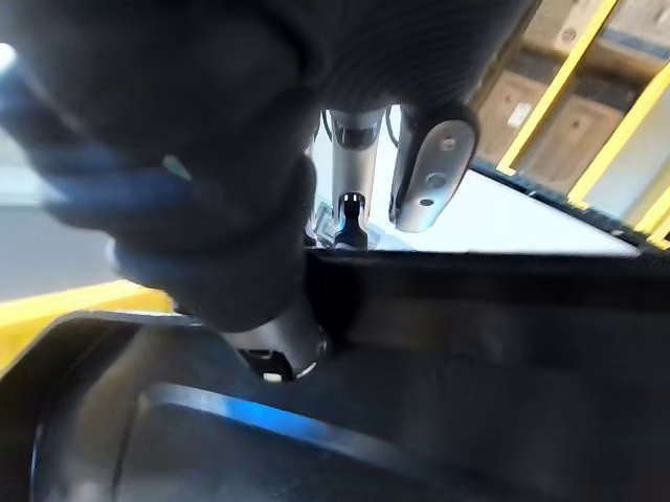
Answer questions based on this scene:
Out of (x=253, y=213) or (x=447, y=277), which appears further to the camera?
(x=447, y=277)

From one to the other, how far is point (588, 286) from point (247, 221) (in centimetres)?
9.8

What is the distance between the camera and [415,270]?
10.7 cm

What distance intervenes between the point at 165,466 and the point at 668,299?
0.184m

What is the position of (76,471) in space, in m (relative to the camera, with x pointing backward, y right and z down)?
(-0.160, -0.128, 0.106)

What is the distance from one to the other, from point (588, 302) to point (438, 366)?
0.048 m

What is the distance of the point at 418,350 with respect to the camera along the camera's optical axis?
4.26 inches

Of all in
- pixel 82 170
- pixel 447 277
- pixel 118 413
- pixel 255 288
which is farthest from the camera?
pixel 118 413

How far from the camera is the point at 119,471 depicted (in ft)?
0.480

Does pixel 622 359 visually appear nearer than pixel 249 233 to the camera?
No

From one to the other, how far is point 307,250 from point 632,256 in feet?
0.317

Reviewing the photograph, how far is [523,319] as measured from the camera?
0.326ft

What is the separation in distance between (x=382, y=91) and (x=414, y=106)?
0.011 meters

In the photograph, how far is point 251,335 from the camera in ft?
0.293

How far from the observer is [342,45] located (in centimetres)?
5.2

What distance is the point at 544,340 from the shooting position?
0.097m

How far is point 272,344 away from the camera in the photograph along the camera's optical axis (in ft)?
0.310

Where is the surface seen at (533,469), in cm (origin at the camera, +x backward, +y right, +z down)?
(-8.8, 5.8, 5.8)

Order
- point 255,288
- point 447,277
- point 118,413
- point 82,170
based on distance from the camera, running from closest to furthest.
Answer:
1. point 82,170
2. point 255,288
3. point 447,277
4. point 118,413

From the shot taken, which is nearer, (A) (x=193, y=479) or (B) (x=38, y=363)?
(A) (x=193, y=479)

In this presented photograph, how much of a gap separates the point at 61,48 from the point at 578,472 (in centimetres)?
13.9

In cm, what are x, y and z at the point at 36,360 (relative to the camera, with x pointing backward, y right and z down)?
(-18.2, -16.9, 5.6)

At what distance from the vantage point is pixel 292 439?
0.113 m
